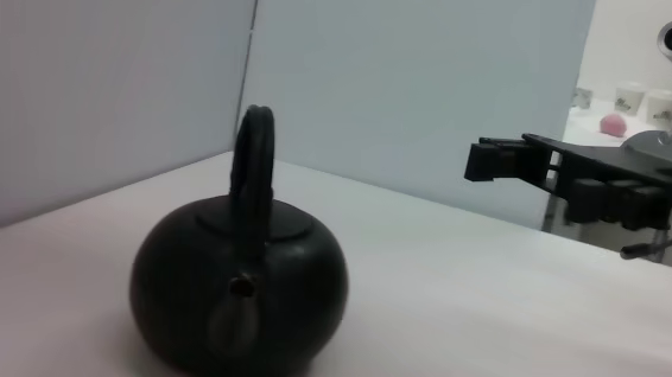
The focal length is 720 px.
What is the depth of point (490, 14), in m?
0.82
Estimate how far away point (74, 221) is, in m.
0.61
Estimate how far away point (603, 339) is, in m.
0.57
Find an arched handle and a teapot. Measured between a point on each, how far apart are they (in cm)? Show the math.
Arched handle: at (252, 193), depth ≈ 40.1 cm
Teapot: at (239, 287), depth ≈ 36.7 cm
Difference in the image plane ≈ 4.3 cm
Depth difference = 40.1 - 36.7 = 3.4 cm
Straight-line distance = √(difference in the image plane² + depth difference²) = √(4.3² + 3.4²) = 5.5 cm
